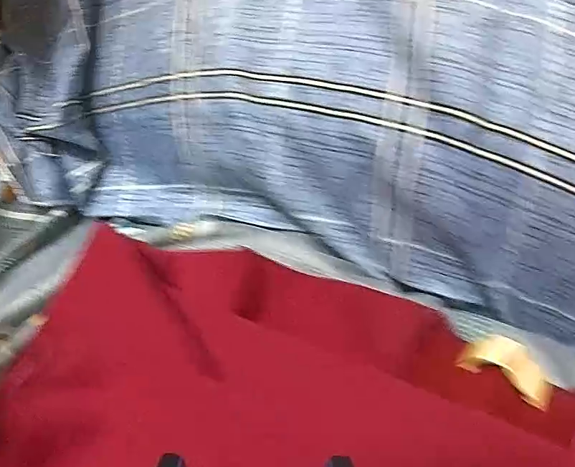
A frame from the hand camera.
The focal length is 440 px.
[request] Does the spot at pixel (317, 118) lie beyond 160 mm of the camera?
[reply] yes
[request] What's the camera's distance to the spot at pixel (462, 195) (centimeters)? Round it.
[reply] 22
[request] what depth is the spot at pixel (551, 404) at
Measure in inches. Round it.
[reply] 7
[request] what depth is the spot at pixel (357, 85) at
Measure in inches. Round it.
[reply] 9
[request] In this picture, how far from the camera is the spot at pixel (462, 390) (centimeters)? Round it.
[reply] 18
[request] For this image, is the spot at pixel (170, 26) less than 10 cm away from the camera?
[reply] no
